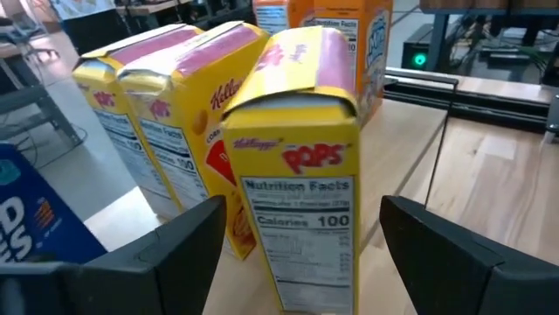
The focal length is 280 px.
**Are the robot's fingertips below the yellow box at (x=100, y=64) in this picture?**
yes

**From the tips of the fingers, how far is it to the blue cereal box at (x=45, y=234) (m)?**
0.10

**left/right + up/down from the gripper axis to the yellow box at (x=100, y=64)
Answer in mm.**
left: 102, up: 52

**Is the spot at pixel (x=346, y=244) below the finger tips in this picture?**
yes

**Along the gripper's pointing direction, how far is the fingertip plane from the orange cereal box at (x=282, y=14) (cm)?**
17

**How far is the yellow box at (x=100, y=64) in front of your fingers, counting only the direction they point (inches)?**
2

